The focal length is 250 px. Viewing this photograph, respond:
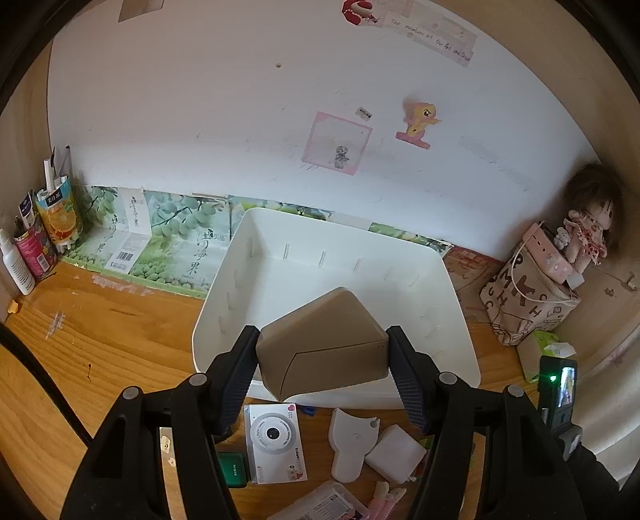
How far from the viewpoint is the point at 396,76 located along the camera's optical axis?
0.700 feet

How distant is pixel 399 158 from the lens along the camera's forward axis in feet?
0.952

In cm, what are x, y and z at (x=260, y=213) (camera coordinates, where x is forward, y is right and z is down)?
(34.2, -8.7, -7.8)

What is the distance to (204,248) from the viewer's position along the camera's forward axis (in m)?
0.378

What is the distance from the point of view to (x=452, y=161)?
0.286m

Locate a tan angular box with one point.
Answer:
[322, 352]

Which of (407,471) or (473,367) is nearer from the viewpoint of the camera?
(407,471)

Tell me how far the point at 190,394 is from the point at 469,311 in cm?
49.9

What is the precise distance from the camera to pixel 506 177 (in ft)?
0.956

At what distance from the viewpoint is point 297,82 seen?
0.223 metres

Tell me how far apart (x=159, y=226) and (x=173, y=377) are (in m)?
0.260

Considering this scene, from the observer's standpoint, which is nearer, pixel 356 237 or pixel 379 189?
pixel 379 189

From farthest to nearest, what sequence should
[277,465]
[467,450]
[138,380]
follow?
[138,380]
[277,465]
[467,450]

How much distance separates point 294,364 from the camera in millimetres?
96

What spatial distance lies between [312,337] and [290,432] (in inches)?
6.87

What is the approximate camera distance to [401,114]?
0.814ft

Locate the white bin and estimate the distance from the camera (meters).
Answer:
[340,256], 0.395 meters

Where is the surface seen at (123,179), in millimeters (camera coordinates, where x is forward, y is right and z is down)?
(285, -322, -144)

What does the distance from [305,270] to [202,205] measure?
0.192 m
